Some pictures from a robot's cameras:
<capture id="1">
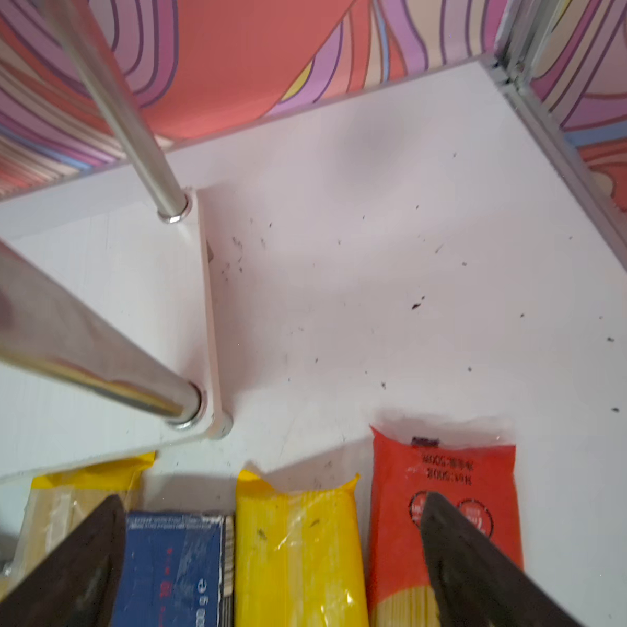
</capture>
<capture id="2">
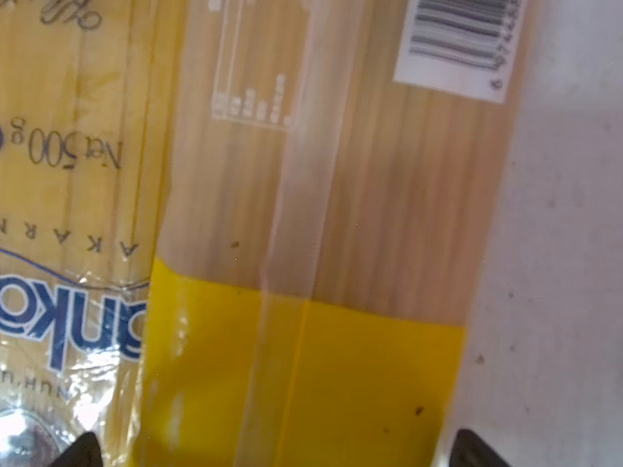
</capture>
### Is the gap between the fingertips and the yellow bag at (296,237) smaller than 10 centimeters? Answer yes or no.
yes

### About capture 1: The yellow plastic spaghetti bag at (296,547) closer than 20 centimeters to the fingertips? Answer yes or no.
yes

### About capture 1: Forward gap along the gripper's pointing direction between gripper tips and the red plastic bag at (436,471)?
8.8 centimeters

